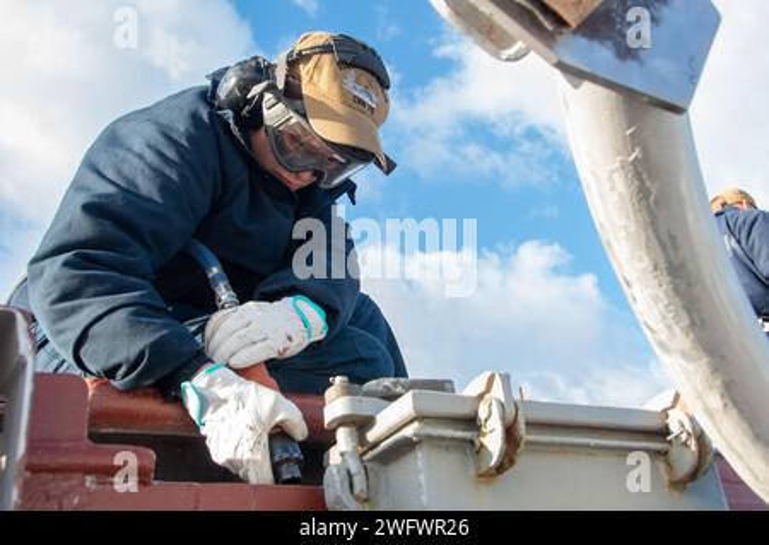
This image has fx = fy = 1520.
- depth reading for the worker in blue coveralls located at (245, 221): 3.06 meters.
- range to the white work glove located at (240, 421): 2.47 meters.
